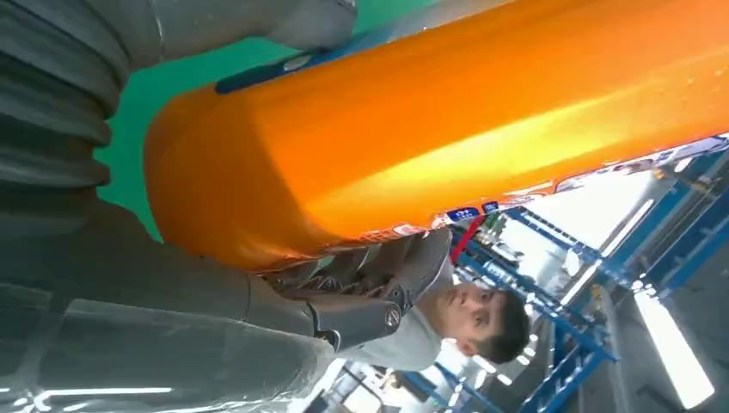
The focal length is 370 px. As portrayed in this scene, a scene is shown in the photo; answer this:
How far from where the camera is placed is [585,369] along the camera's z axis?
2.637 meters

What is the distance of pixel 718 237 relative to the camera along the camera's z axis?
210.9 cm

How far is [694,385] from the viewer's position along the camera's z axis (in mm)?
2483
